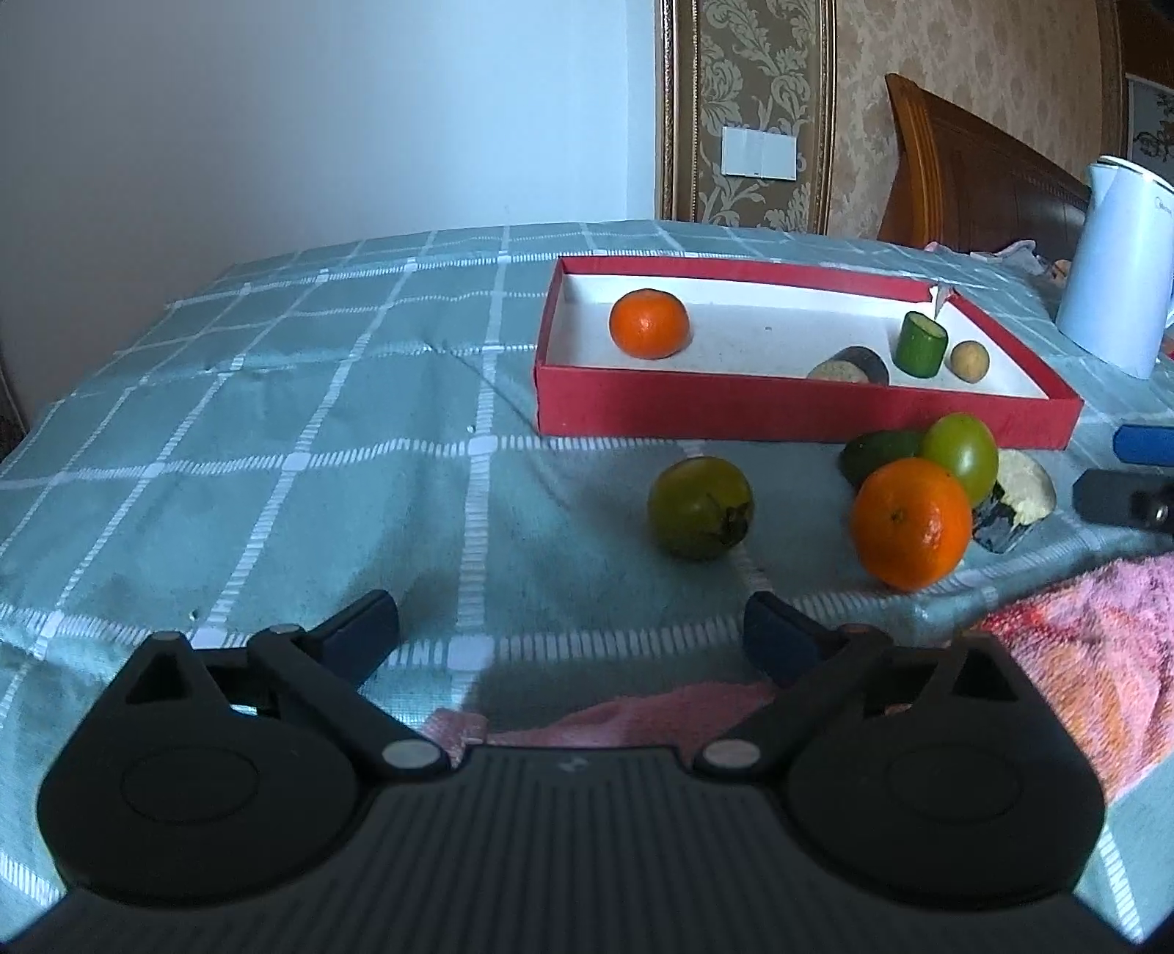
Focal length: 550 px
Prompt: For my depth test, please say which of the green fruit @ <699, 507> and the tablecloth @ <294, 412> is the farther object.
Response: The tablecloth

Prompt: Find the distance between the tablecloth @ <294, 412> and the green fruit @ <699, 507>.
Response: 22 cm

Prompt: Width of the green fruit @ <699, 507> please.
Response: 3 cm

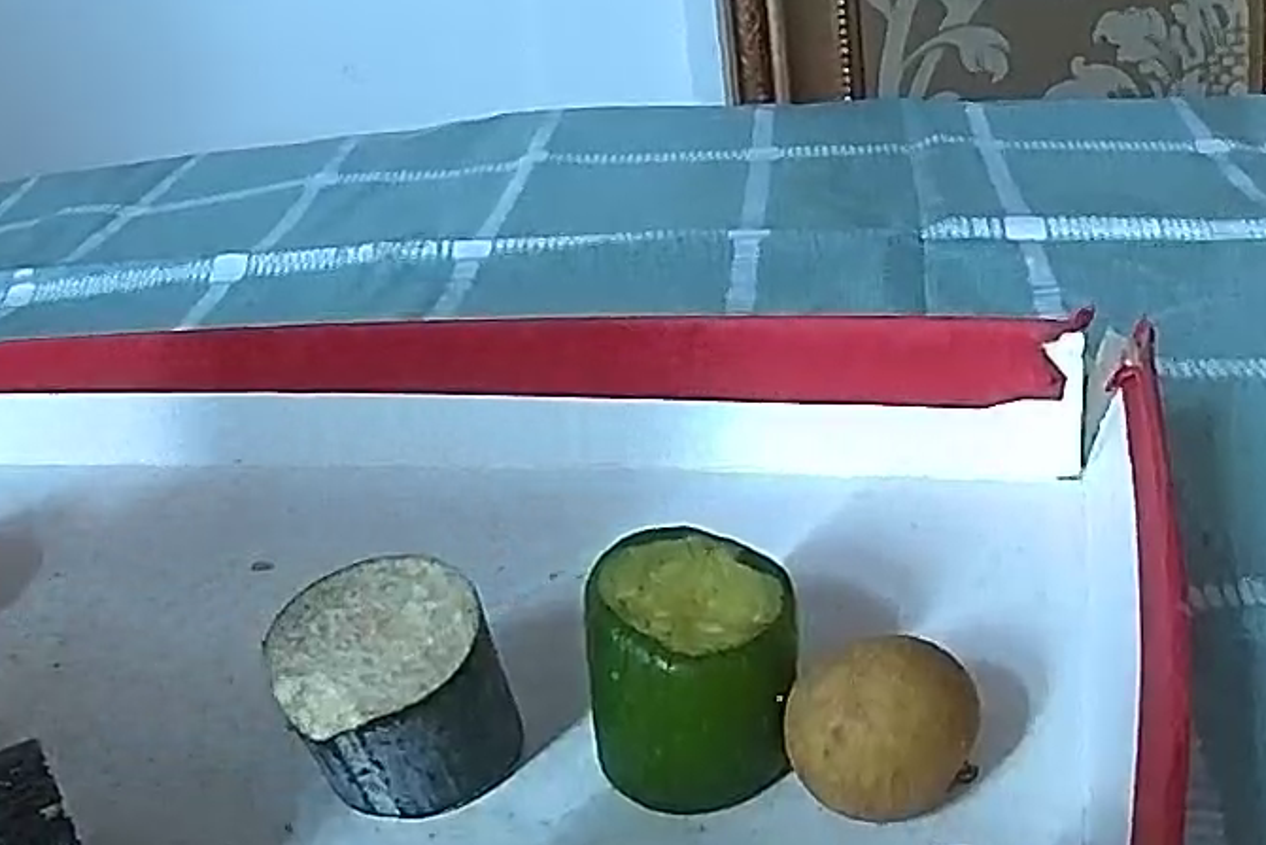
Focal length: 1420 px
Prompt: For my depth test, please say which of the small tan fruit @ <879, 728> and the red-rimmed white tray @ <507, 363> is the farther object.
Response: The red-rimmed white tray

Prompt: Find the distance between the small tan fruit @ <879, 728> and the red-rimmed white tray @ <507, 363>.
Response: 15 cm

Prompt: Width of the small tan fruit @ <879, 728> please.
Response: 3 cm

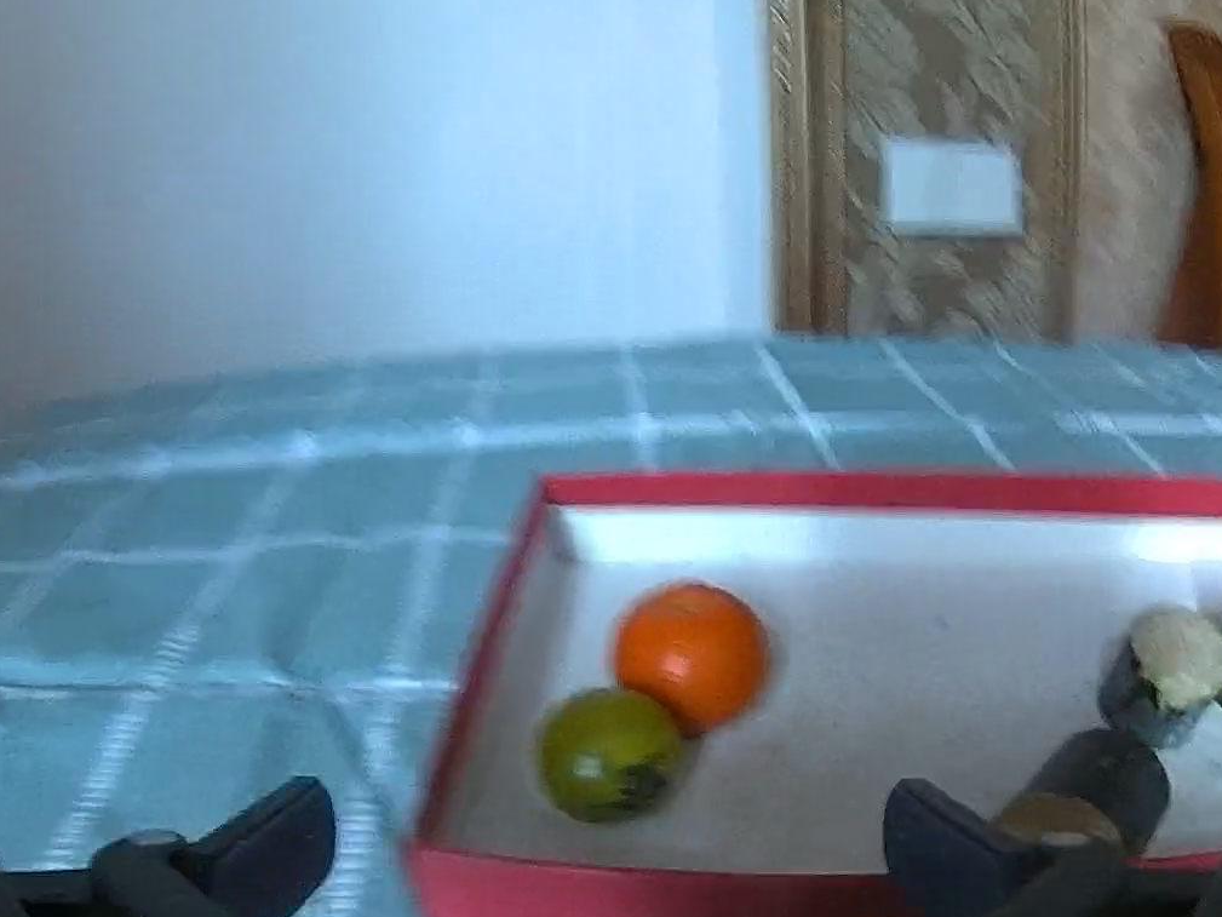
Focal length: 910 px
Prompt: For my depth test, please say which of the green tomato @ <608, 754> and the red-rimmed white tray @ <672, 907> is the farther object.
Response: The green tomato

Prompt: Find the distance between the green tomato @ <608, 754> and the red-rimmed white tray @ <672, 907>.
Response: 4 cm

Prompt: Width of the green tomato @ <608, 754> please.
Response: 4 cm

